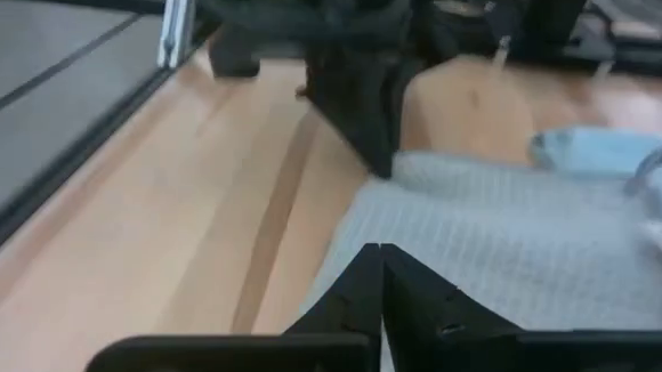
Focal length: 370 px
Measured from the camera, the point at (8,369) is 16 cm away.
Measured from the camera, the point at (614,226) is 22 cm away.
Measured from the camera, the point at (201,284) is 19 cm away.
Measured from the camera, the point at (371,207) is 23 cm away.
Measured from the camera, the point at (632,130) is 31 cm away.
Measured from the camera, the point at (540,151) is 27 cm away.
